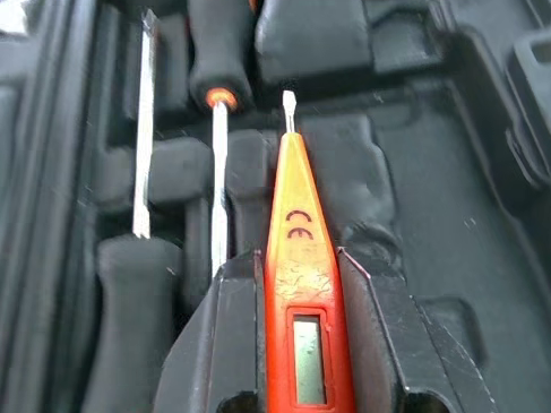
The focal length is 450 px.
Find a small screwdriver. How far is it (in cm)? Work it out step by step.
Location: (140, 266)
Edges: (98, 259), (180, 269)
Apparent size = √((180 − 98)² + (269 − 259)²) = 83 px
True size ≈ 2.1 cm
Distance = focal length × true size / apparent size = 450 × 2.1 / 83 = 11.4 cm
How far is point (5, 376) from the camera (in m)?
0.10
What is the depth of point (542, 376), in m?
0.10
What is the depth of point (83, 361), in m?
0.11
